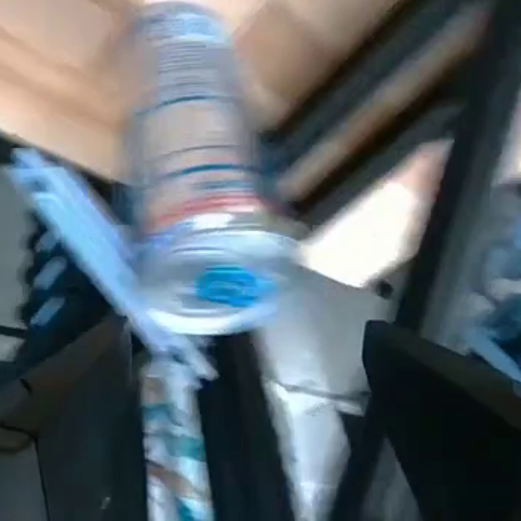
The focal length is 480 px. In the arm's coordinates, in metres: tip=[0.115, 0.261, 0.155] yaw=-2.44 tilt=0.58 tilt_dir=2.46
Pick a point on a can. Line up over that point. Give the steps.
Can: at (199, 181)
Spot straight below the gripper: (197, 8)
Offset right in the picture ≈ -0.008 m
Offset up in the picture ≈ -0.008 m
Picture right, in the arm's axes = (cos(yaw), sin(yaw)) = (cos(-2.44), sin(-2.44)) = (-0.764, -0.645)
Picture up, in the arm's axes = (-sin(yaw), cos(yaw)) = (0.645, -0.764)
Move = offset right × picture right + offset up × picture up = -0.008 × (-0.764, -0.645) + (-0.008) × (0.645, -0.764) = (0.001, 0.011) m
New position = tip + move = (0.115, 0.261) + (0.001, 0.011) = (0.116, 0.272) m
Distance to move = √(0.001² + 0.011²) = 0.011 m
Lined up before the move (within 0.02 m)? 0.011 < 0.02, so yes
